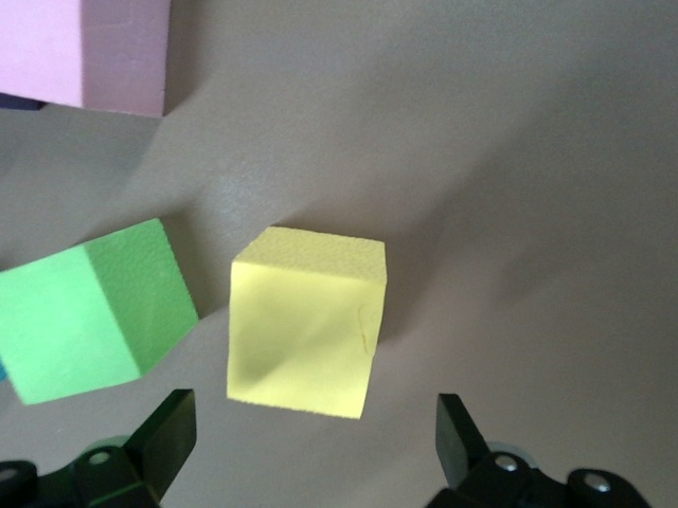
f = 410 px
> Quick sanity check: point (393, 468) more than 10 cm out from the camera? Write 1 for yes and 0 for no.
1
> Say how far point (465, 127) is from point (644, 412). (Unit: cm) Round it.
The direct distance between point (465, 127) and point (644, 412) works out to 19 cm.
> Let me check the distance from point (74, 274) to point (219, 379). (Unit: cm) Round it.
distance from point (74, 274) to point (219, 379) is roughly 11 cm
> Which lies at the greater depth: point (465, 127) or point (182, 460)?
Between point (465, 127) and point (182, 460), the one lying at greater depth is point (465, 127).
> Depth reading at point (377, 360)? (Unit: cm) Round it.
The camera sees point (377, 360) at a depth of 23 cm.
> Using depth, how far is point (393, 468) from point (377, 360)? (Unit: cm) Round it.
Going straight from point (393, 468) to point (377, 360) covers 8 cm.
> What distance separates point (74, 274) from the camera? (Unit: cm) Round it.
The distance between the lens and point (74, 274) is 16 cm.
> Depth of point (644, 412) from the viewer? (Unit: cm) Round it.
Point (644, 412) appears at a camera distance of 23 cm.
